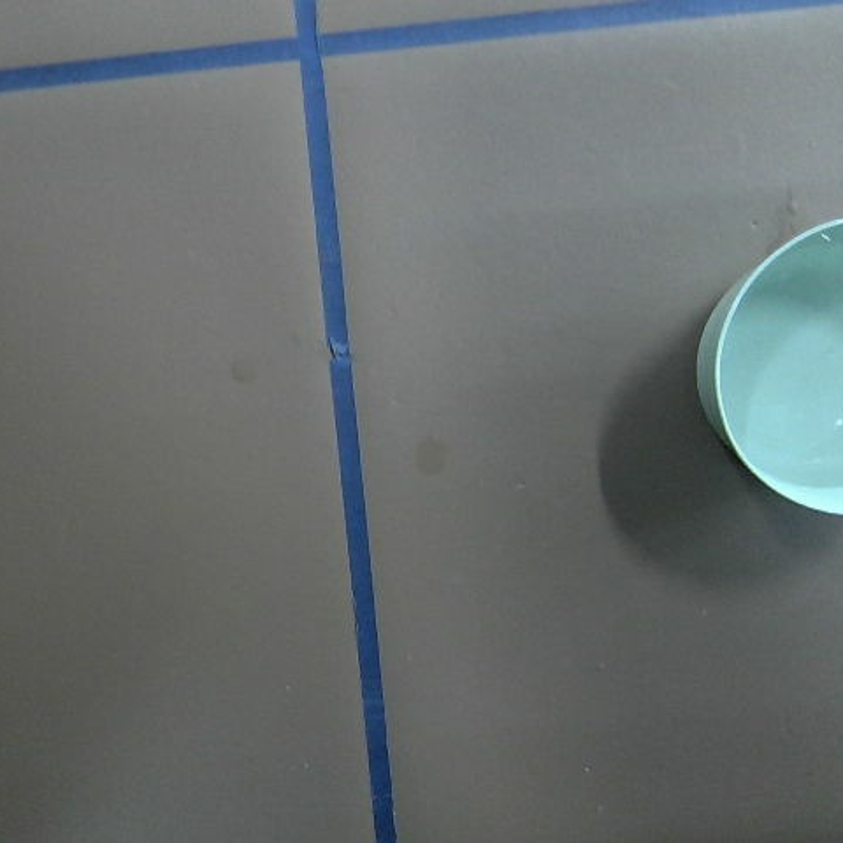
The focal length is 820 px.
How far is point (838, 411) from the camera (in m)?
0.359
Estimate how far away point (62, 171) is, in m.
0.356
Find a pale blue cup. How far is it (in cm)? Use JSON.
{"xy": [794, 346], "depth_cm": 35.8}
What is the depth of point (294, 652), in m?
0.376
